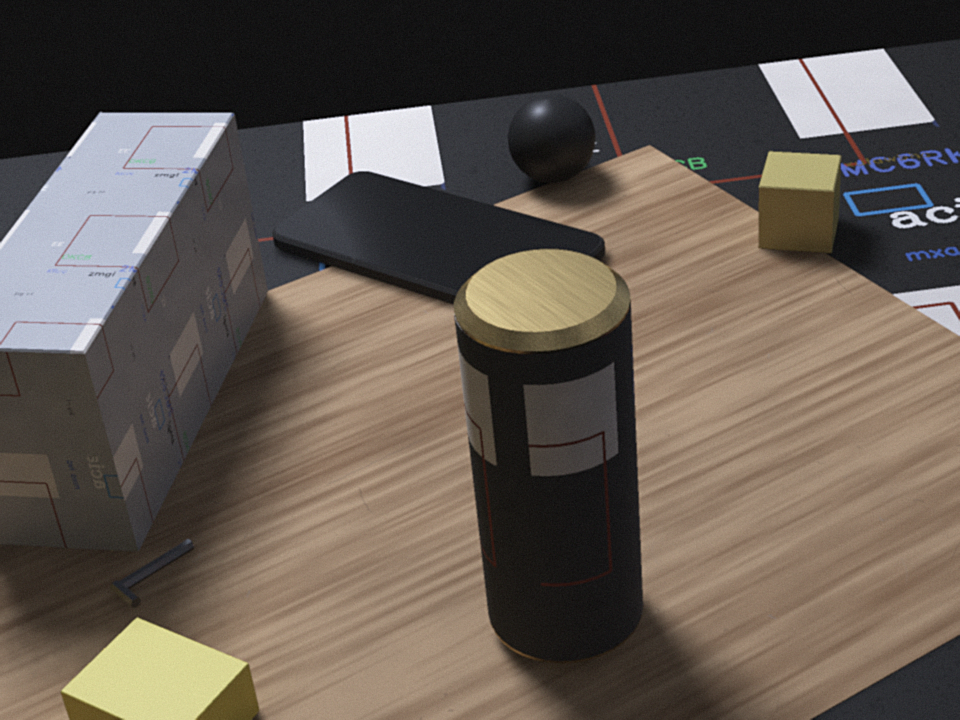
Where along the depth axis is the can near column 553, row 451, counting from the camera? 50.1cm
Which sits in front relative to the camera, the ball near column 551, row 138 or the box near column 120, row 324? The box
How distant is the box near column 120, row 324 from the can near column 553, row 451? 18.4cm
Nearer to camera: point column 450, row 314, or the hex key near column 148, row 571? The hex key near column 148, row 571
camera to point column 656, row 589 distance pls 58.3cm
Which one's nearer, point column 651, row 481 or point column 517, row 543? Point column 517, row 543
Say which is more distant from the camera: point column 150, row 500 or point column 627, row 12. Point column 627, row 12
